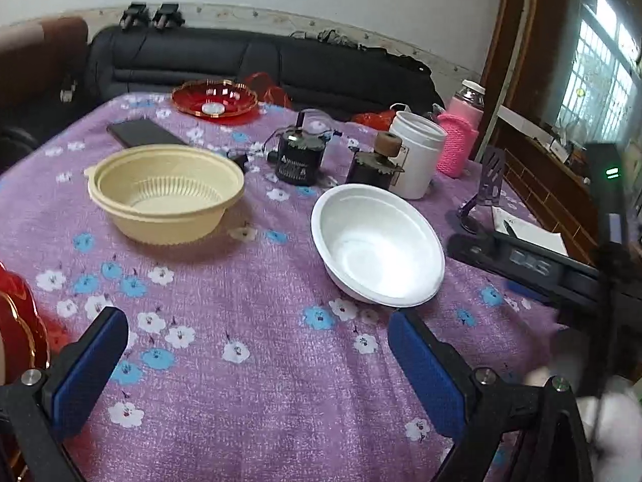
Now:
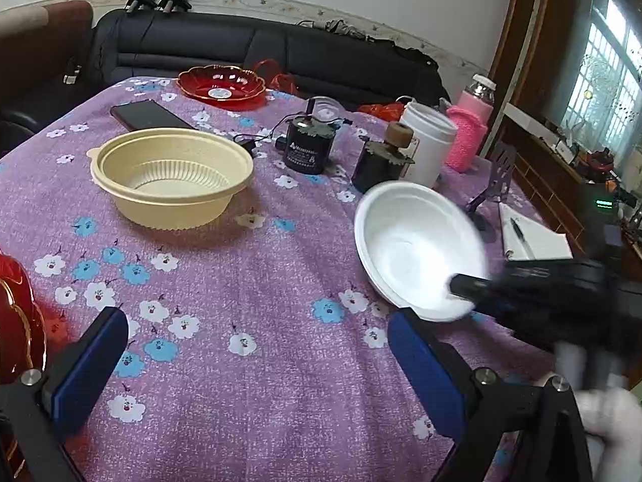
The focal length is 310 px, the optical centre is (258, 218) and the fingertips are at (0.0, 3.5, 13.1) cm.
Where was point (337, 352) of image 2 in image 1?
[328, 358]
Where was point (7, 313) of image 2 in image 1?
[11, 325]
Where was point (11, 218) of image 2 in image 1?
[13, 235]
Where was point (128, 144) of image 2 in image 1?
[124, 162]
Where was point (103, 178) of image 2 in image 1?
[100, 195]
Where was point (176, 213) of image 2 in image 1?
[171, 229]
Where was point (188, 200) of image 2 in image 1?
[182, 216]
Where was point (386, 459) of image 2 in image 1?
[378, 461]
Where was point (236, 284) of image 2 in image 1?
[230, 295]
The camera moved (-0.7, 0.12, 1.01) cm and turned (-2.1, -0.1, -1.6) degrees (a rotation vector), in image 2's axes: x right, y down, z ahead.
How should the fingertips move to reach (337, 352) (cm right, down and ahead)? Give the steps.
In image 1: (328, 358)
Lens distortion: too large to triangulate
Depth ≈ 20.0 cm
Right of the camera ≈ 5.6 cm
Down from the camera ≈ 9.5 cm
Offset = (right, down, depth) - fingertips = (5.6, 9.5, 20.0) - (0.0, 3.5, 13.1) = (5.6, 6.0, 6.9) cm
Between the fingers? no
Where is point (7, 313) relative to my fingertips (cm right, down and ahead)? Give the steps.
In image 1: (11, 325)
Lens distortion: too large to triangulate
Depth ≈ 13.4 cm
Right of the camera ≈ -15.1 cm
Down from the camera ≈ 5.7 cm
Offset = (right, down, depth) - fingertips = (-15.1, 5.7, 13.4) - (0.0, 3.5, 13.1) = (-15.1, 2.2, 0.3) cm
Between the fingers? no
